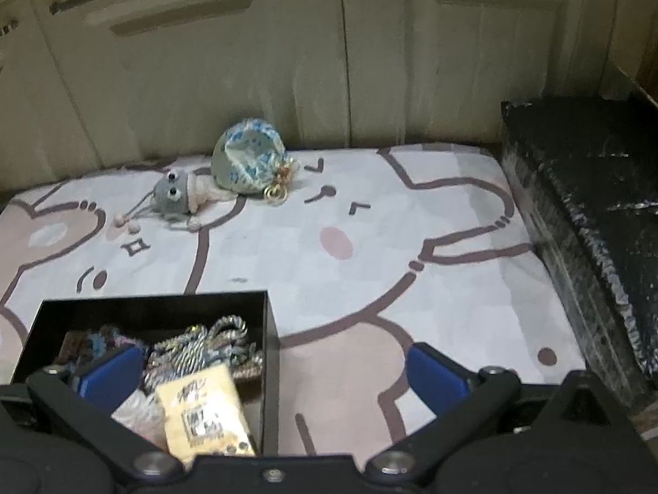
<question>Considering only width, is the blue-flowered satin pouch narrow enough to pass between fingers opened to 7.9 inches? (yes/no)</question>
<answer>Yes.</answer>
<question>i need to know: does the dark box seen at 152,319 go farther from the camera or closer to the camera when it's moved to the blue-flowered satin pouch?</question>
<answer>farther</answer>
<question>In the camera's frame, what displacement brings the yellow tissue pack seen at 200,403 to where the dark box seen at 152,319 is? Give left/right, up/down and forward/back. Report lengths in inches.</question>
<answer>2.0 left, 1.6 up, 2.7 forward</answer>
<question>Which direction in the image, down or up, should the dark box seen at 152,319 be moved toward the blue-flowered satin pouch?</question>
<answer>up</answer>
